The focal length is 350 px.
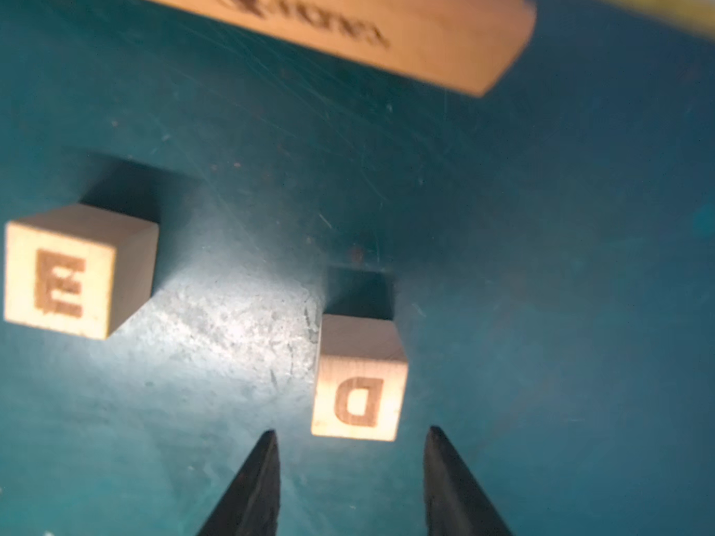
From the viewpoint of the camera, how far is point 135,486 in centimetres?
15.6

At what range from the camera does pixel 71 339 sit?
0.136m

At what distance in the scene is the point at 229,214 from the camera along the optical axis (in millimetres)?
129

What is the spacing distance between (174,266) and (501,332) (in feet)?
0.449

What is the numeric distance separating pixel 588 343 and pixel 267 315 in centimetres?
14.0

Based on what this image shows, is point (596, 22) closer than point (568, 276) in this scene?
Yes

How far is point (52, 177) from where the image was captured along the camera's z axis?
0.393 ft

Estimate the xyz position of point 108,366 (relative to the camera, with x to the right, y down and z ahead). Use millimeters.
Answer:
(-103, 38, 140)

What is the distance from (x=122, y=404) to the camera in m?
0.145

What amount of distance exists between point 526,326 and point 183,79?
0.528ft

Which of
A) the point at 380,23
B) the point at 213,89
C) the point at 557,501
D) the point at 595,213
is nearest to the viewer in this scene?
the point at 380,23

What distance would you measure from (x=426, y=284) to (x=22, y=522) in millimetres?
210

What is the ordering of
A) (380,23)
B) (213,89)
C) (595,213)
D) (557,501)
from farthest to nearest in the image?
1. (557,501)
2. (595,213)
3. (213,89)
4. (380,23)

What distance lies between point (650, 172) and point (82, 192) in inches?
8.51

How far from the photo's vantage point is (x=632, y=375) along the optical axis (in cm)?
16.6

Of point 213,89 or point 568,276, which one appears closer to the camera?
point 213,89

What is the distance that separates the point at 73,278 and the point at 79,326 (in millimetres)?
15

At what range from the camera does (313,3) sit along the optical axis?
67 mm

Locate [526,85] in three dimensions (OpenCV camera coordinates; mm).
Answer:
(61, -61, 129)

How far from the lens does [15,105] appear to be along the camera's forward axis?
113mm

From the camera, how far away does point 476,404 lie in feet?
0.532

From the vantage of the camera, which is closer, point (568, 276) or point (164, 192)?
point (164, 192)

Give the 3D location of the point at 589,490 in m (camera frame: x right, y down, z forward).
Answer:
(0.115, 0.103, 0.182)
